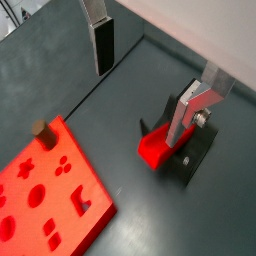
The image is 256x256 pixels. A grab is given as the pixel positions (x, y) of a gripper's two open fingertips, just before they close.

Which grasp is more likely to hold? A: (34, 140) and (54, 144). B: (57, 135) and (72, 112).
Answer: A

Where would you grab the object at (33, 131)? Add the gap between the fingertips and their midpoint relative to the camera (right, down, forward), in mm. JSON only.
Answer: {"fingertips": [[38, 148], [55, 124]], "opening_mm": 54, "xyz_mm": [-179, 12, 356]}

